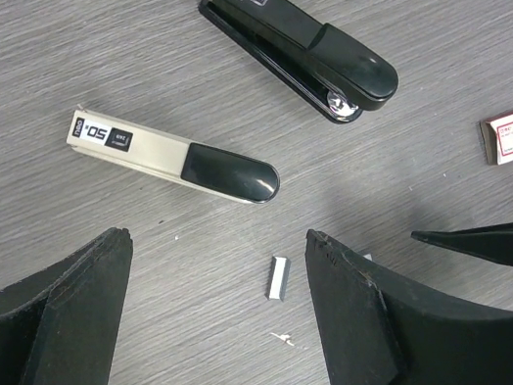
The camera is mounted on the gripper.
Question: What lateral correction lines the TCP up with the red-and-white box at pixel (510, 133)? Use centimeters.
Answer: Right by 25.2cm

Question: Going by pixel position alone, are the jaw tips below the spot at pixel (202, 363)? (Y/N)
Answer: N

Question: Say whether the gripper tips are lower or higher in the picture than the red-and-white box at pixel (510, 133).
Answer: Lower

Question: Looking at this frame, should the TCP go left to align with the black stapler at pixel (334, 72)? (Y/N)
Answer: N

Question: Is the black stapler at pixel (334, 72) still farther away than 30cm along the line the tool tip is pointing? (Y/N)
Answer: N

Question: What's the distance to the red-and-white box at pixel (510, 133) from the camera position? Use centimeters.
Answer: 32.9cm

